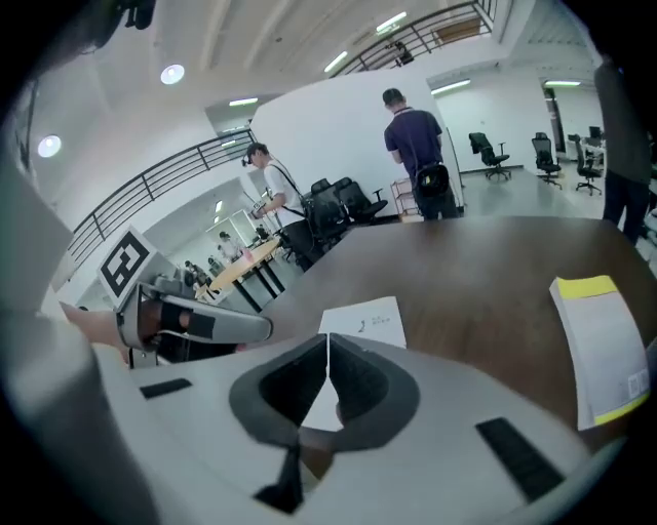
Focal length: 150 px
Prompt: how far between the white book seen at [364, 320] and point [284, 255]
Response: 3.53 m

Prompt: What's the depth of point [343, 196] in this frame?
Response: 2.51 m

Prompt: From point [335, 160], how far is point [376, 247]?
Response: 2.66 m

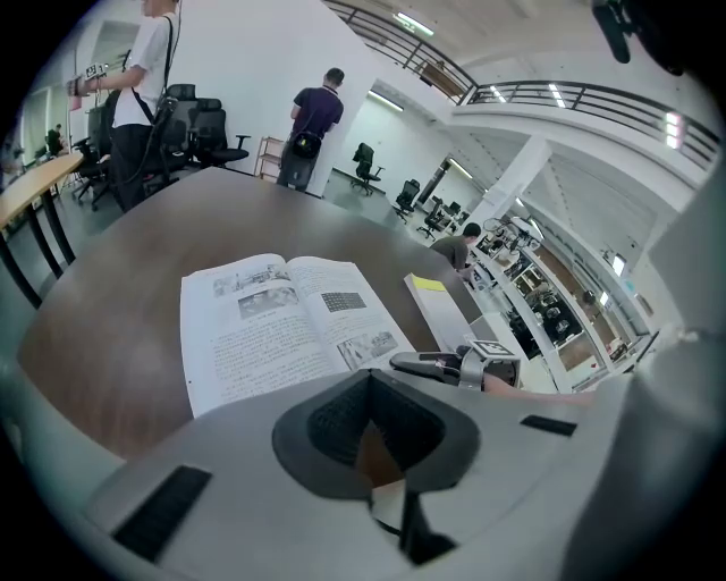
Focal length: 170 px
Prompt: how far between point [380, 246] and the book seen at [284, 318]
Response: 0.44 m

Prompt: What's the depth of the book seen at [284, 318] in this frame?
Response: 0.22 m

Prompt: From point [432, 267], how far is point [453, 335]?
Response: 0.35 m

